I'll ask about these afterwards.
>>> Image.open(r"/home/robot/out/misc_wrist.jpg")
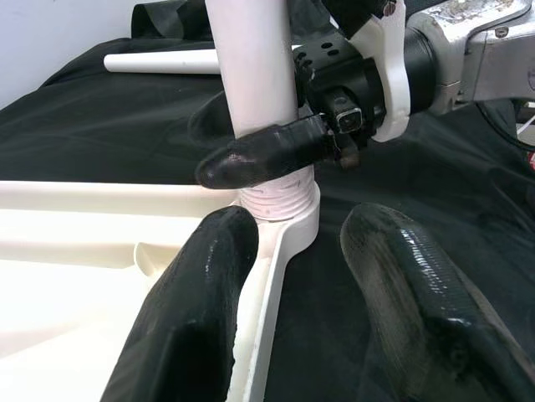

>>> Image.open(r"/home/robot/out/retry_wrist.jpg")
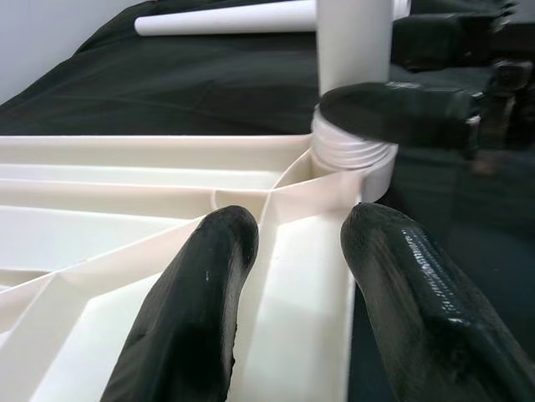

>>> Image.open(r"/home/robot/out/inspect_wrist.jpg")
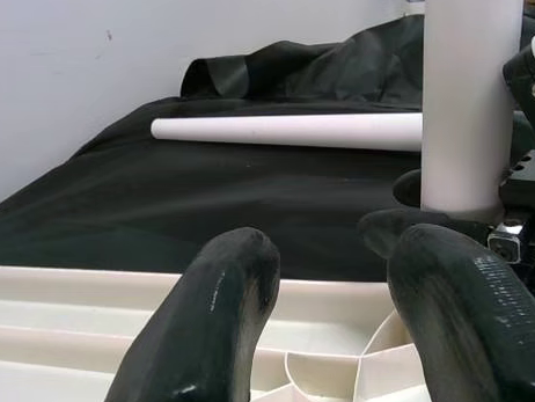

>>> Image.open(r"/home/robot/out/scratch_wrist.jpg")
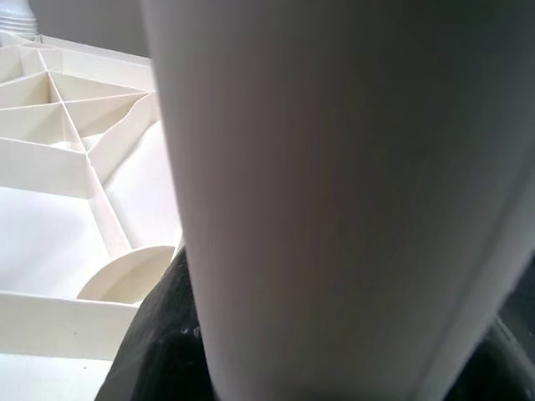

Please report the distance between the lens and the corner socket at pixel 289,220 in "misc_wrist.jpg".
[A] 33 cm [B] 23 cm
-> B
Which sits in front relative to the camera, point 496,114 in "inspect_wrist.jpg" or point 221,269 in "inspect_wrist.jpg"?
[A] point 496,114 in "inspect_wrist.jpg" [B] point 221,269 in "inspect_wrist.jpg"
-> B
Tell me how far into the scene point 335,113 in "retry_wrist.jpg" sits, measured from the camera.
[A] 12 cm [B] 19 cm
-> B
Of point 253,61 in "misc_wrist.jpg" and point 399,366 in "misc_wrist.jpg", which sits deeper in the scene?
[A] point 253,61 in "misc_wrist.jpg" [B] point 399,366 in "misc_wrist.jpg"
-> A
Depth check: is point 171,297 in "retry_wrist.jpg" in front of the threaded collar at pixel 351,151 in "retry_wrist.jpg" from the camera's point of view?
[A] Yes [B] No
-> A
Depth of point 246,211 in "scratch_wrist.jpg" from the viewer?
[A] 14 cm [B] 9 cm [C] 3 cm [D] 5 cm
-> D
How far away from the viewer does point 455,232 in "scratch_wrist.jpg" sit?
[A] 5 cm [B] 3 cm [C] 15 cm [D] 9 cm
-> A
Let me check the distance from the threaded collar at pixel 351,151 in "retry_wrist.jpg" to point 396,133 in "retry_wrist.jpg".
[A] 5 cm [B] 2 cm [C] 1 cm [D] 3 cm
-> D
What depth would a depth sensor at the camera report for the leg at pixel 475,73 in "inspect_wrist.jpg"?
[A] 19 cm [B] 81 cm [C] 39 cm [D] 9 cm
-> A
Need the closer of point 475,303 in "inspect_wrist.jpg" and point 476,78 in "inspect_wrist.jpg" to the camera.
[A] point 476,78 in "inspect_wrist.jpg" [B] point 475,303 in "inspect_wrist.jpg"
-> B
